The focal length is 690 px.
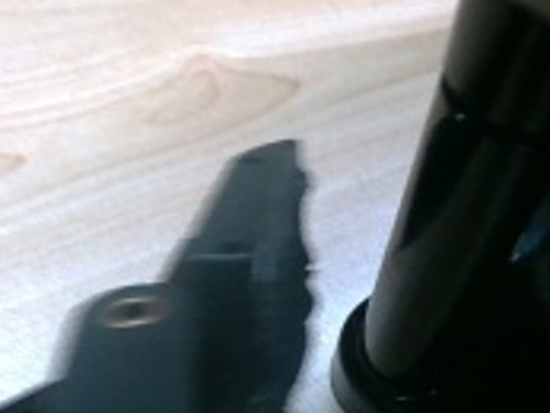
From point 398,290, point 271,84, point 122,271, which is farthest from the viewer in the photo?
point 271,84

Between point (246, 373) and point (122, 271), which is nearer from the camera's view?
point (246, 373)

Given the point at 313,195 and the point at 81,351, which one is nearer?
the point at 81,351

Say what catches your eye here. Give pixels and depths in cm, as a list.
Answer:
- black post (484,154): 7.3 cm

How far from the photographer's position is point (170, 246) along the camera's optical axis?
0.15 metres

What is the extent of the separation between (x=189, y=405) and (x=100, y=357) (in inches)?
0.47

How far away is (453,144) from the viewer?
0.08 metres

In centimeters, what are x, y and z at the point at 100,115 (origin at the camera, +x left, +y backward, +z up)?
(4.0, -17.1, 2.1)

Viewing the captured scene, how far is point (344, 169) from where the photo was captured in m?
0.16

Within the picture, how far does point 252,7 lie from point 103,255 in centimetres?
8.6

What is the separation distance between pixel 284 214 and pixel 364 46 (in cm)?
11.2

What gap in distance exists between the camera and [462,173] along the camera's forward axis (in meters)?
0.08

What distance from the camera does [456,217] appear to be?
0.08 metres

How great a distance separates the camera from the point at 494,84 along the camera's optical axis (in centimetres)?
6.8

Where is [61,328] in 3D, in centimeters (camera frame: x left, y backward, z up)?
(4.0, -13.9, -2.3)

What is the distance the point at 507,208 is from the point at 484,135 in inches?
0.42

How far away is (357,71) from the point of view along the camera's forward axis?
0.598 ft

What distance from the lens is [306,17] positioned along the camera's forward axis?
0.20 metres
